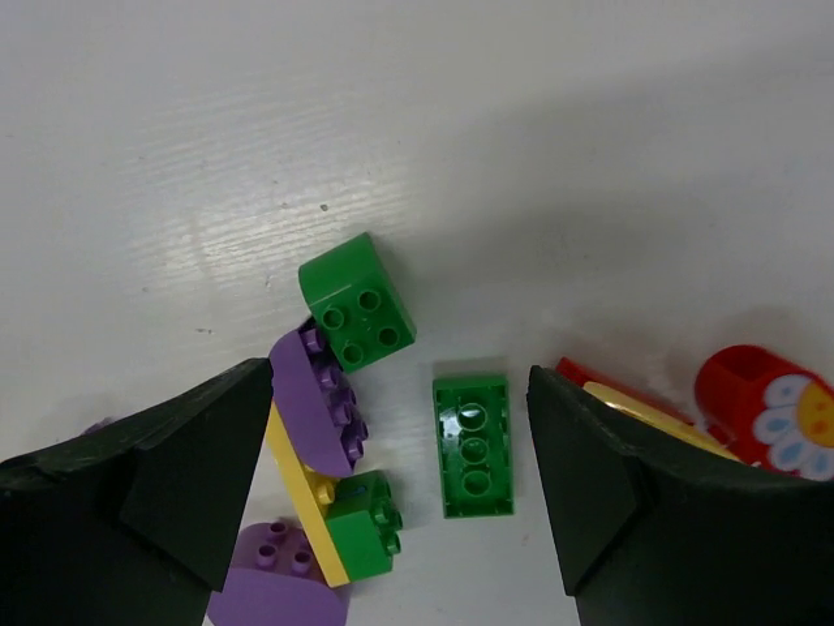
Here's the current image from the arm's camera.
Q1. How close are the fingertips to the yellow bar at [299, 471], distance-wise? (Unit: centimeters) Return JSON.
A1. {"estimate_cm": 9}

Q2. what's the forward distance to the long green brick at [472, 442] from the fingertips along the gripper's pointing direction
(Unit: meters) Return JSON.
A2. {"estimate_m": 0.02}

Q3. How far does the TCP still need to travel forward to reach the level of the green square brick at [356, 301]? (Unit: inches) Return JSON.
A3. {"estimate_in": 2}

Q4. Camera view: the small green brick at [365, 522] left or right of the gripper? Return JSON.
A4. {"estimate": "left"}

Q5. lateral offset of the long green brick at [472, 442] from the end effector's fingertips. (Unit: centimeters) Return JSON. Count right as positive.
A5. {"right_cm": 3}

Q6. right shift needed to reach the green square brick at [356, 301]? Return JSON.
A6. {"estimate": false}

